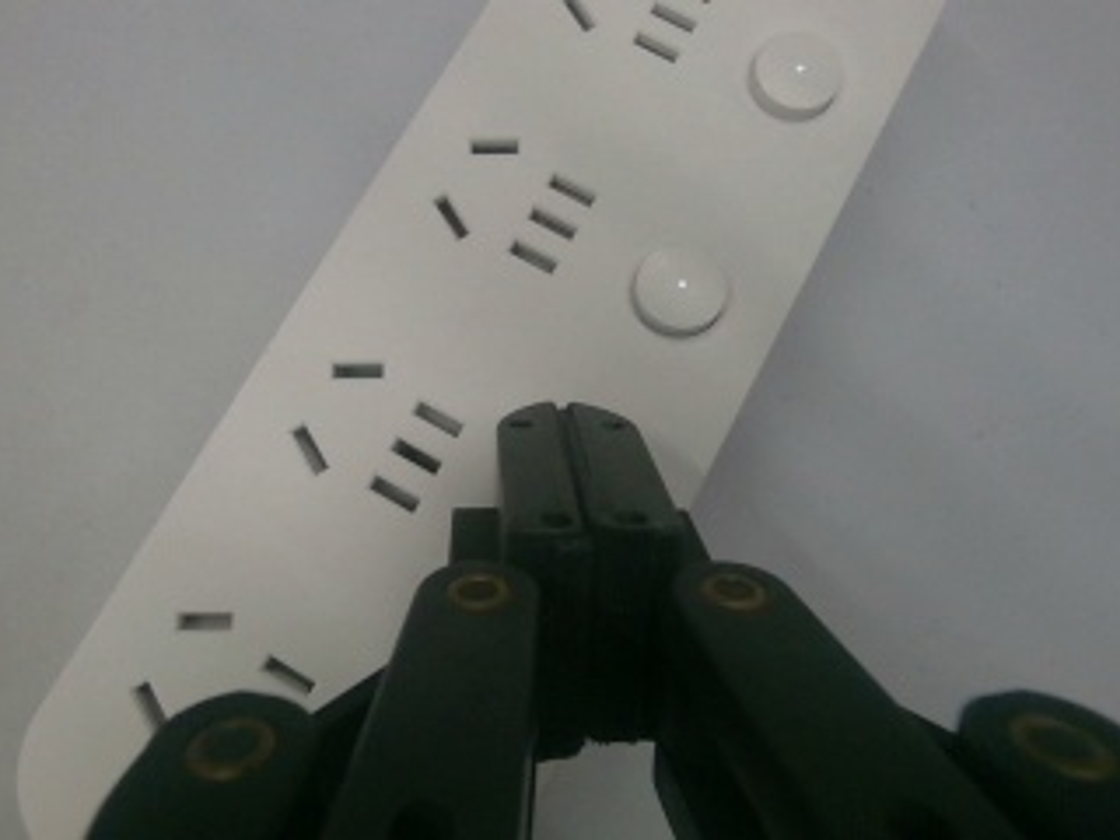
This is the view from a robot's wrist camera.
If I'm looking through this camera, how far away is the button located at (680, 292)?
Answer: Depth: 11.5 centimeters.
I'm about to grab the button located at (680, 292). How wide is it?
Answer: Around 1.4 centimeters across.
